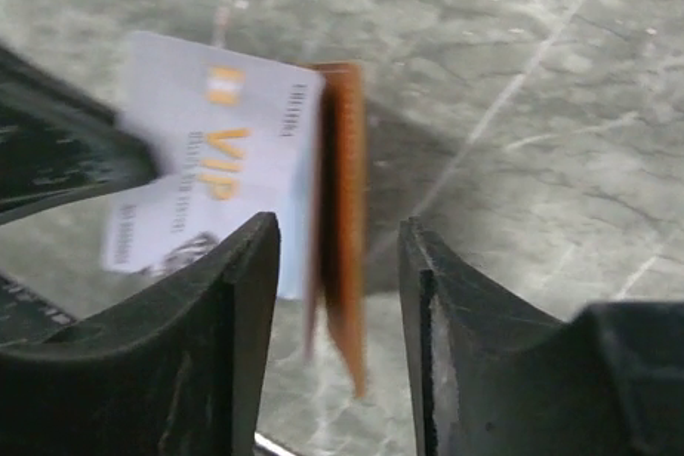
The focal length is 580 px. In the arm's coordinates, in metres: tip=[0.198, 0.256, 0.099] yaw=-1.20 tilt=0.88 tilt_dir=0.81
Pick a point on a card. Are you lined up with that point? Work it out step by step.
Card: at (209, 168)
Where the gripper would land if lowered straight down: (453, 177)
Gap right in the image ≈ -0.052 m
Gap up in the image ≈ 0.010 m
Image right, in the arm's axes = (cos(yaw), sin(yaw)) = (cos(-1.20), sin(-1.20)) = (0.362, -0.932)
Image up, in the arm's axes = (-sin(yaw), cos(yaw)) = (0.932, 0.362)
Move = gap right · image right + gap up · image up = -0.052 · (0.362, -0.932) + 0.010 · (0.932, 0.362) = (-0.010, 0.052) m
Target = tip + move = (0.198, 0.256) + (-0.010, 0.052) = (0.188, 0.308) m
Distance to move = √((-0.010)² + 0.052²) = 0.053 m
Lined up (within 0.02 m)? 0.053 ≥ 0.02, so no
